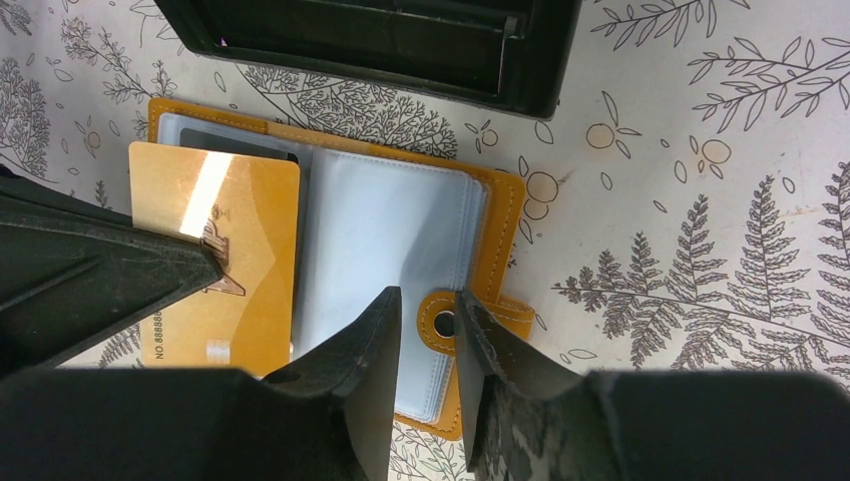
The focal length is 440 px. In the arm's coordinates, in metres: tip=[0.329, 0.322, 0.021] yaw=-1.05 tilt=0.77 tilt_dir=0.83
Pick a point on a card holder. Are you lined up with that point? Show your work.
Card holder: at (503, 185)
Going straight down, the gripper lands at: (430, 295)
Gap right in the picture ≈ 0.025 m
Gap up in the picture ≈ 0.039 m
Picture right, in the arm's axes = (cos(yaw), sin(yaw)) = (cos(-1.05), sin(-1.05)) = (0.498, -0.867)
Picture up, in the arm's axes = (-sin(yaw), cos(yaw)) = (0.867, 0.498)
Move = gap right * picture right + gap up * picture up = 0.025 * (0.498, -0.867) + 0.039 * (0.867, 0.498) = (0.046, -0.002) m
New position = tip + move = (0.329, 0.322) + (0.046, -0.002) = (0.375, 0.320) m
Length of the move = sqrt(0.046^2 + (-0.002)^2) = 0.046 m
Lined up (within 0.02 m)? 0.046 >= 0.02, so no
